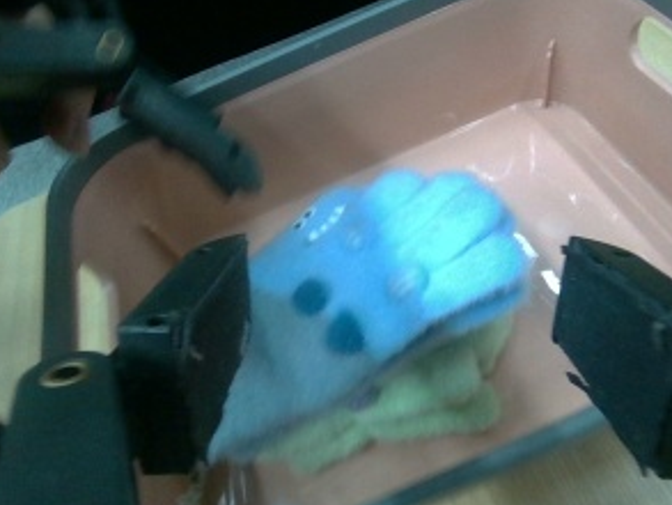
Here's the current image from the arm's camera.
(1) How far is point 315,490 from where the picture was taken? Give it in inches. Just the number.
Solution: 8.1
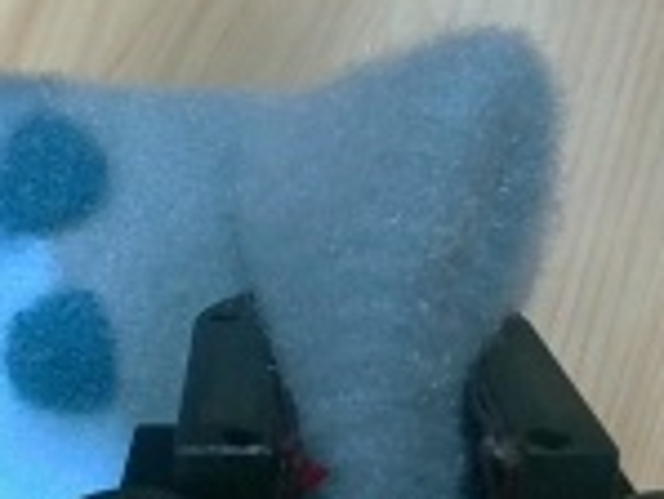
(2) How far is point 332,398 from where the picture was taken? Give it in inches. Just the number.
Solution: 3.3
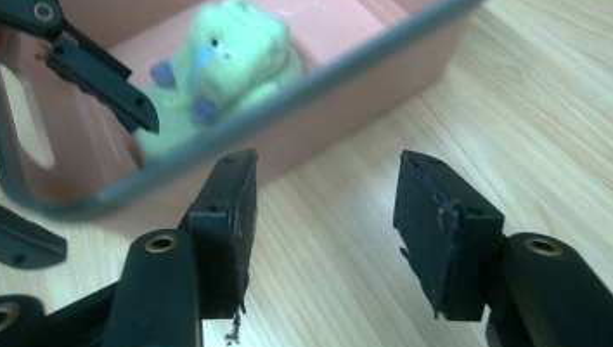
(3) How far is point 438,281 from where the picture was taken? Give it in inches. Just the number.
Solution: 3.2
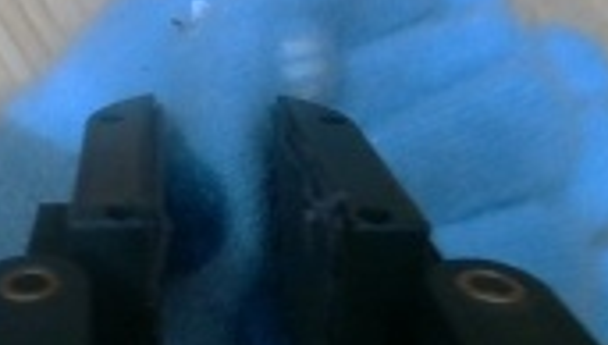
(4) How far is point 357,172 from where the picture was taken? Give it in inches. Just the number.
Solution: 3.2
